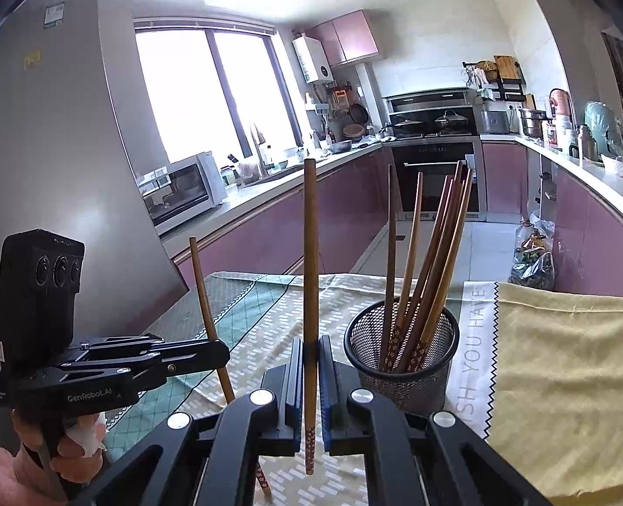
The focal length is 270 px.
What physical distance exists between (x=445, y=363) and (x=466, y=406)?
0.335ft

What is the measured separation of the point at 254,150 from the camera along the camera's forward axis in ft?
5.72

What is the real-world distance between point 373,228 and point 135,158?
1.76 m

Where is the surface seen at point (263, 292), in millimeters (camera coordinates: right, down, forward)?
(-91, 74, 494)

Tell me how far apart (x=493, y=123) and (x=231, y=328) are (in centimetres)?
249.2

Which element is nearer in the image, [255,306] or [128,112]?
[255,306]

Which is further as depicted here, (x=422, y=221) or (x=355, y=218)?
(x=422, y=221)

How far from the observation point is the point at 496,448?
5.47 inches

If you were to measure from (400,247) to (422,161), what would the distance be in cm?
83.0

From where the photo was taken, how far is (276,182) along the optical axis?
1.29 metres

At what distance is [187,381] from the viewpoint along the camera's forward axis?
32.0 centimetres

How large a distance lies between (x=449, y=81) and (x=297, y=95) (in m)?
1.54

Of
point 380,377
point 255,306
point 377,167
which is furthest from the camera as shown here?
point 377,167

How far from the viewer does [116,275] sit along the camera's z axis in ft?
1.72

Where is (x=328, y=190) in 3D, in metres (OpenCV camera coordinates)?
(0.097, -0.367, 1.528)

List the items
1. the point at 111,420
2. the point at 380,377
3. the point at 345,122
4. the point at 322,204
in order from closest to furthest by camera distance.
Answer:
the point at 380,377
the point at 111,420
the point at 322,204
the point at 345,122

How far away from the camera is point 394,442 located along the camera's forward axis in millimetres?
54

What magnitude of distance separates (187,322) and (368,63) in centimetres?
300.4

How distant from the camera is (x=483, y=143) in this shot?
5.733 feet

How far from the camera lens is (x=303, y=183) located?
131.3cm

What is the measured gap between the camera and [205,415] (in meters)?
0.26

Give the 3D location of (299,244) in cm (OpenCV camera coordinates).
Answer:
(-5.9, -3.9, 128.0)

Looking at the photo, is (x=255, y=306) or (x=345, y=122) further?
(x=345, y=122)
